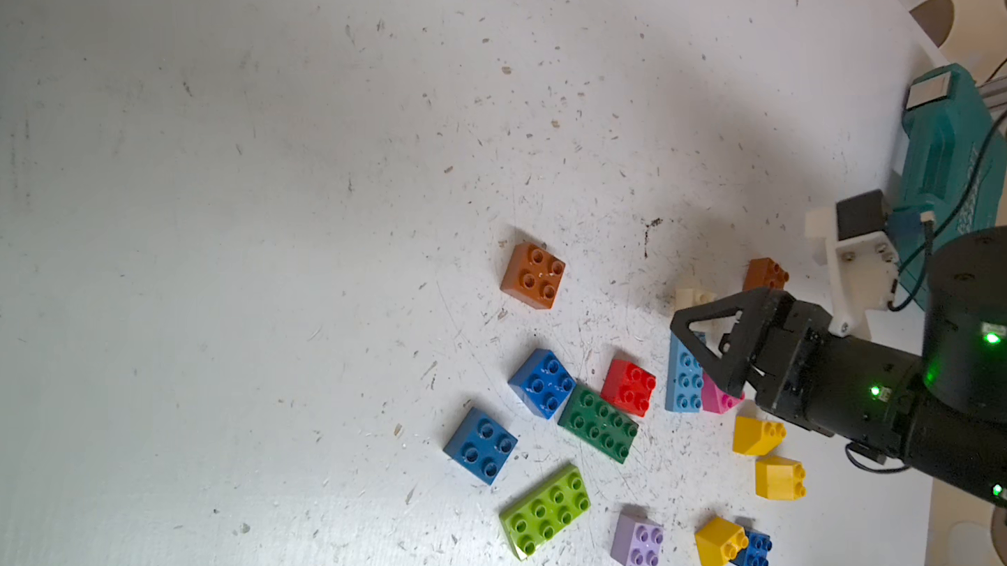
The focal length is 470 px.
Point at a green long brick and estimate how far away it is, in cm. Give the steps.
Position in the image: (557, 502)
Edge pixels: (509, 539), (584, 483)
Size in the image = sqrt((584 - 509)**2 + (539 - 483)**2) = 94 px
True size ~ 6.2 cm
Depth = focal length * true size / size in the image = 470 * 6.2 / 94 = 31.0 cm
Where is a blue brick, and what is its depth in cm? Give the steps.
Position in the image: (482, 447)
Edge pixels: (457, 428), (505, 462)
Size in the image = sqrt((505 - 457)**2 + (462 - 428)**2) = 59 px
True size ~ 3.6 cm
Depth = focal length * true size / size in the image = 470 * 3.6 / 59 = 28.7 cm
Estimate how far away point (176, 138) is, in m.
0.220
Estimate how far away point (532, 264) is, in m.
0.299
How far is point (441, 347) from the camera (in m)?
0.288
